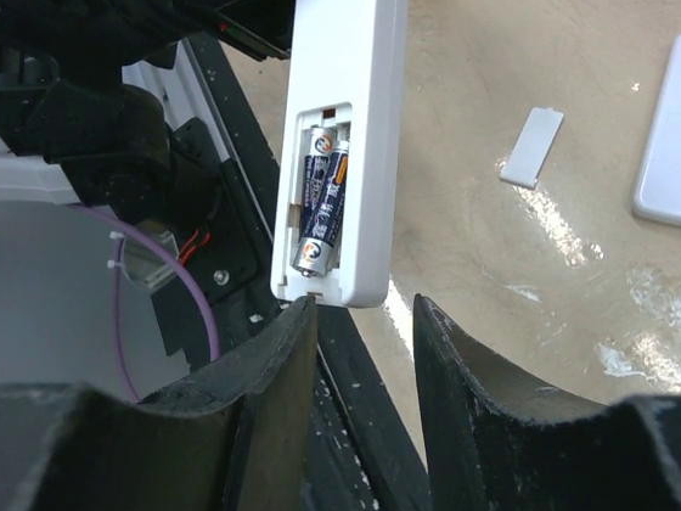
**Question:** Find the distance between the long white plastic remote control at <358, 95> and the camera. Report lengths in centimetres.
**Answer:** ~14.2 centimetres

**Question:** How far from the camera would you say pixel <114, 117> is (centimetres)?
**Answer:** ~29.0 centimetres

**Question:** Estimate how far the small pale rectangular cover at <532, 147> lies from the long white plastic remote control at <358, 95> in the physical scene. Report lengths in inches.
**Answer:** ~9.6 inches

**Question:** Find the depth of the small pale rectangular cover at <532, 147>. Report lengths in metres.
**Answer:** ~0.342 metres

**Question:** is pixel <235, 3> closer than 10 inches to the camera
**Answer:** Yes

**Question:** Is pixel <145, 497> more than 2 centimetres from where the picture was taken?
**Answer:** Yes

